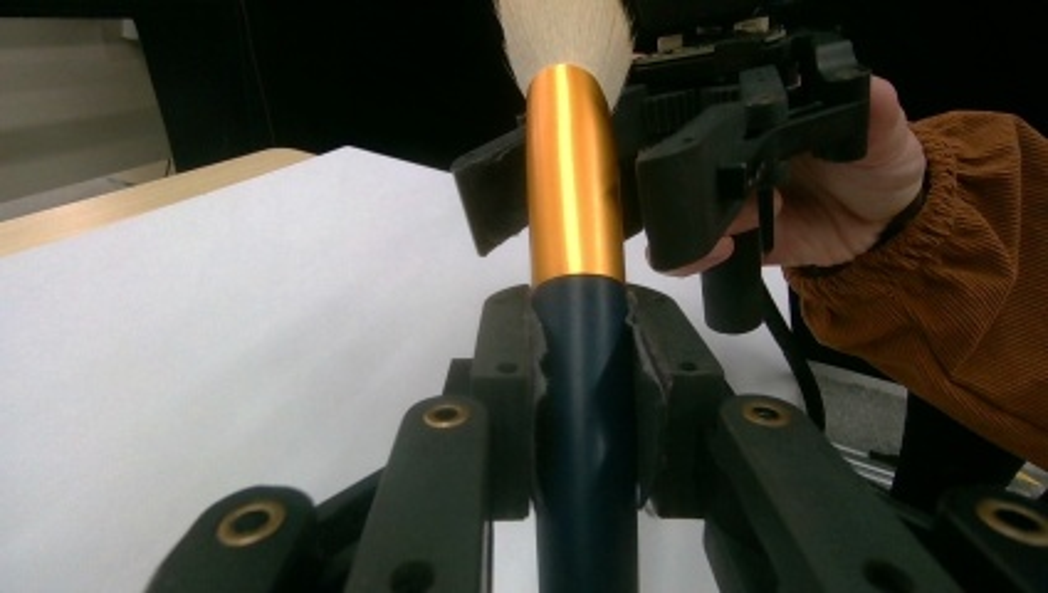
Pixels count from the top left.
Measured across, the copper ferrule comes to 1.6 centimeters.
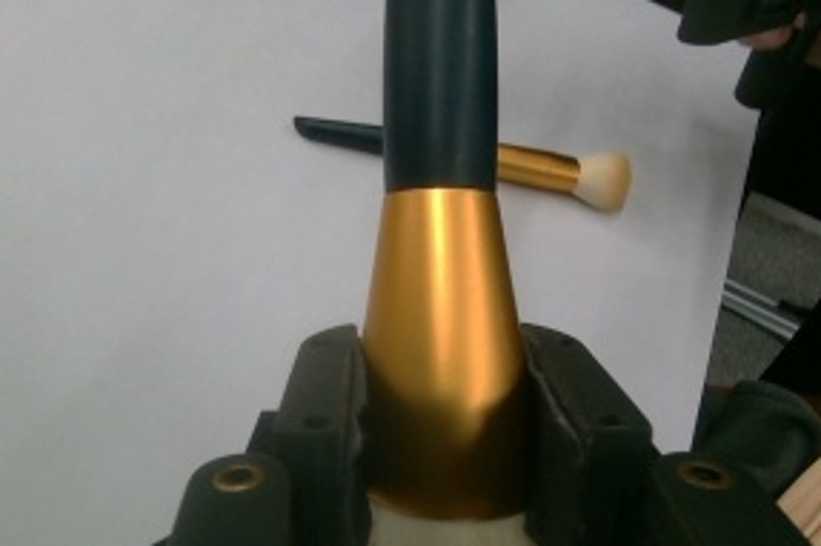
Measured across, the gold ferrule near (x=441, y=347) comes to 2.0 centimeters.
